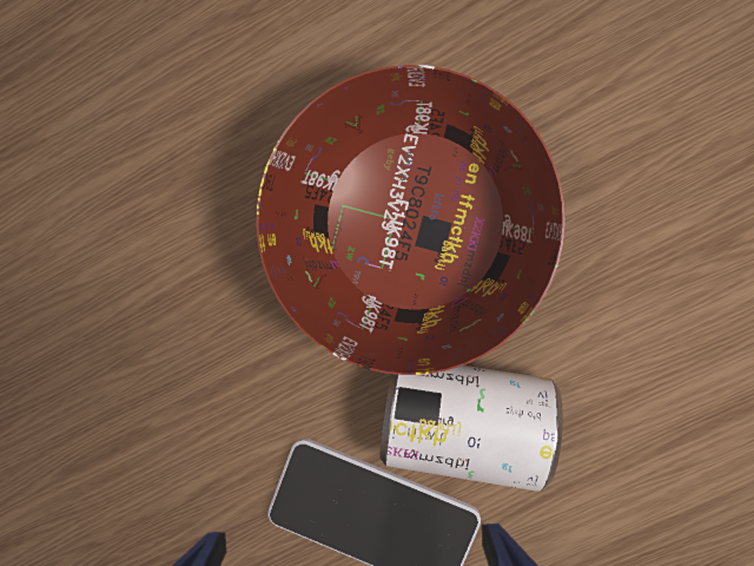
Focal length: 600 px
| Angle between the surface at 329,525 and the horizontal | 0° |
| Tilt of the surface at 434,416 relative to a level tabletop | 18° |
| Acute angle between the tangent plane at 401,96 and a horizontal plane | 77° |
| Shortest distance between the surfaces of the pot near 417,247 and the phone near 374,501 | 0.106 meters |
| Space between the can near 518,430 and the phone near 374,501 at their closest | 0.029 meters |
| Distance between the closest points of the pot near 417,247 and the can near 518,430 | 0.010 meters |
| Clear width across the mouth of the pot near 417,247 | 0.170 meters |
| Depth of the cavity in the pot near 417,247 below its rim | 0.096 meters |
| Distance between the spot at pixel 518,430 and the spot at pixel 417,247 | 0.145 meters |
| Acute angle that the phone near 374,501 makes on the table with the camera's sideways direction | 21° |
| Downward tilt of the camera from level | 81° |
